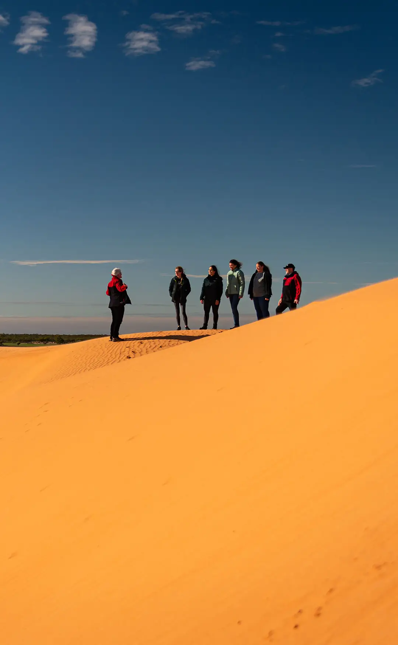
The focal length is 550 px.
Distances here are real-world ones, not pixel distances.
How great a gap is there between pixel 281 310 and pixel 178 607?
1046cm

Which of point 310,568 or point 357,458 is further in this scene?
point 357,458

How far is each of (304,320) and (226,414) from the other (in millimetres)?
2914

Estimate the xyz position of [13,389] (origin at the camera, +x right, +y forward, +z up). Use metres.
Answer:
(-5.10, 15.06, -1.84)

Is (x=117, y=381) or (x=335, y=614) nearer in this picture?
(x=335, y=614)

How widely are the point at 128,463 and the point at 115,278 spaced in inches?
408

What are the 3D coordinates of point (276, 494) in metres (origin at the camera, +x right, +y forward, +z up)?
(0.53, 3.72, -1.17)

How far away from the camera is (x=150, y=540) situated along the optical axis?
152 inches

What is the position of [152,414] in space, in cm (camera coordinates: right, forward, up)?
(-50, 595, -100)

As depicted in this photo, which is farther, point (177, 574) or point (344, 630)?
point (177, 574)

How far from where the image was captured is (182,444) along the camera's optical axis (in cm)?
497

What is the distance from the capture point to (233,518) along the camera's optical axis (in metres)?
3.68

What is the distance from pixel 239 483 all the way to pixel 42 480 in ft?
7.80

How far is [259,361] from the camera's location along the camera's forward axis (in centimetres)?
642

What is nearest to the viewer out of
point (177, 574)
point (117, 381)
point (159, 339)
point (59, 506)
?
point (177, 574)

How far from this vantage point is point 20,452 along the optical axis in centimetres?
643

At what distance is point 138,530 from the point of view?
158 inches

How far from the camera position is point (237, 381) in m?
6.00

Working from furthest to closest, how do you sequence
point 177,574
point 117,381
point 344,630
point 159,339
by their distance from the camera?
point 159,339, point 117,381, point 177,574, point 344,630

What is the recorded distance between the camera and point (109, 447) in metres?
5.55

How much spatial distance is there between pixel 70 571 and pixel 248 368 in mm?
3068

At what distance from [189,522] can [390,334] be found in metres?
3.10

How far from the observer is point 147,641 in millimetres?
3033
